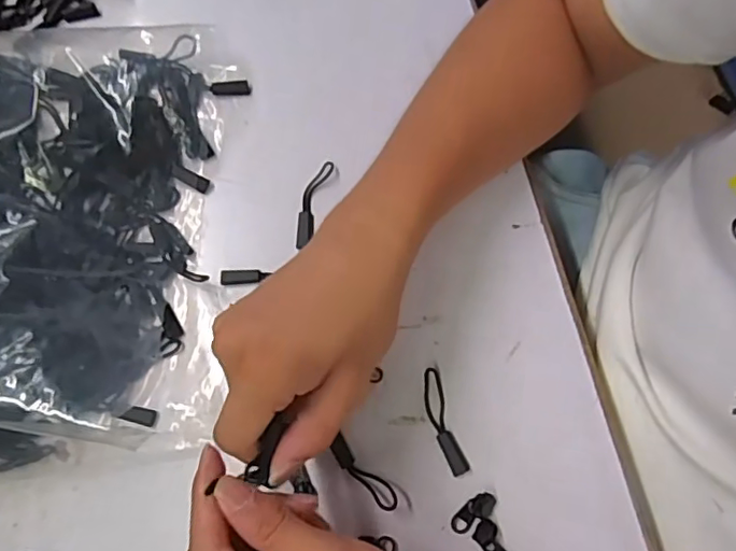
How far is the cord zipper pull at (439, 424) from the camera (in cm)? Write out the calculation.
Edges: (425, 369), (460, 476)
True size ≈ 6.3 cm
Size in the image = √((460 − 425)² + (476 − 369)²) = 113 px
Focal length ≈ 600 px
Distance from the camera = focal length × true size / size in the image = 600 × 6.3 / 113 = 33.5 cm
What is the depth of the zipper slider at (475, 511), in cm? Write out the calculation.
Edges: (451, 528), (495, 497)
True size ≈ 2.9 cm
Size in the image = √((495 − 451)² + (528 − 497)²) = 54 px
Distance from the camera = focal length × true size / size in the image = 600 × 2.9 / 54 = 32.2 cm
